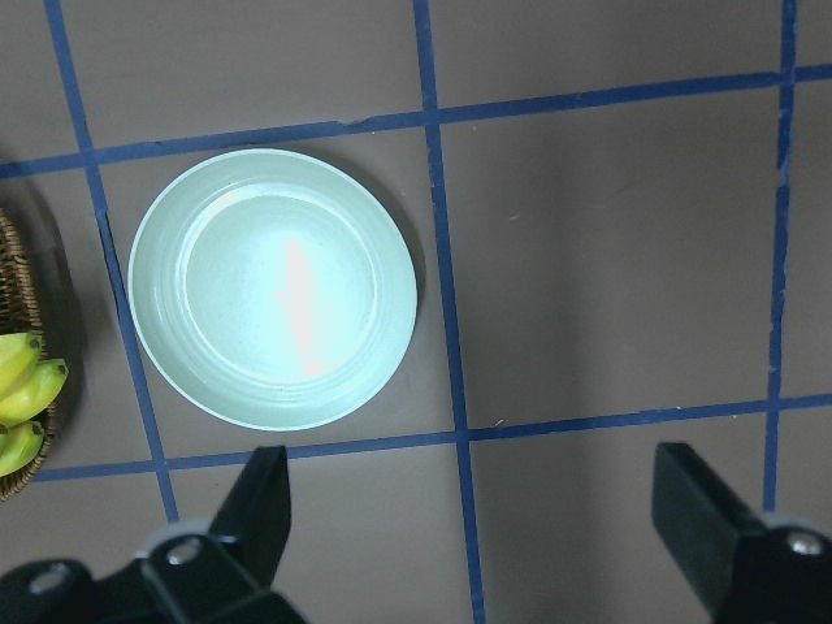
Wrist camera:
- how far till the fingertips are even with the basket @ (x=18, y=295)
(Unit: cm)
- Approximately 26.3 cm.
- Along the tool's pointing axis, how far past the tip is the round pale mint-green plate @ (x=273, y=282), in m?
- That'd be 0.278 m.
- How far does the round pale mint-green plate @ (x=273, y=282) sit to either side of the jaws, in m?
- It's 0.127 m left.
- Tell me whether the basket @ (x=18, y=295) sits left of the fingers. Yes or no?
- Yes.
